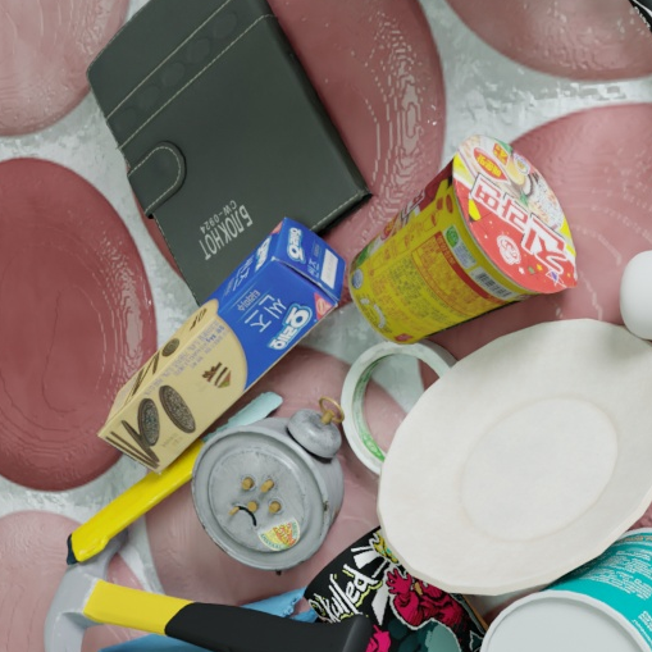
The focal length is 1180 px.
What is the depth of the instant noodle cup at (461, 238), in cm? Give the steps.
Edge pixels: (348, 290), (565, 215)
Real size: about 13.7 cm
Size in pixels = sqrt((565 - 348)^2 + (290 - 215)^2) = 230 px
Depth = focal length * real size / size in pixels = 1180 * 13.7 / 230 = 70.3 cm
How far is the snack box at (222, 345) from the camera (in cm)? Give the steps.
Edge pixels: (327, 243), (123, 454)
Real size: about 20.0 cm
Size in pixels = sqrt((327 - 123)^2 + (454 - 243)^2) = 293 px
Depth = focal length * real size / size in pixels = 1180 * 20.0 / 293 = 80.5 cm
